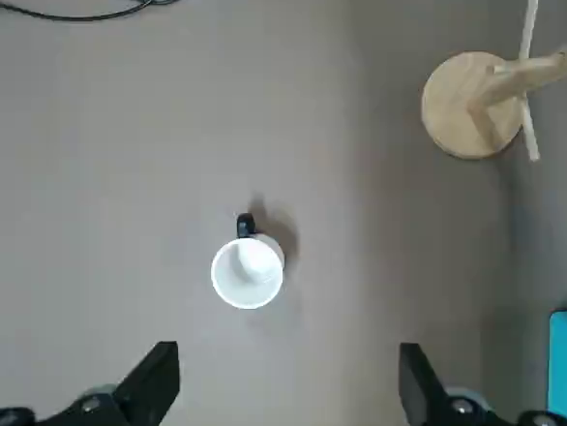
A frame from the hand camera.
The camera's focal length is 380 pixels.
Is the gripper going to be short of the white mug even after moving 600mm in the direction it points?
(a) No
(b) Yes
(a) No
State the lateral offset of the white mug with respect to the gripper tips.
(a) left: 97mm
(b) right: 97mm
(a) left: 97mm
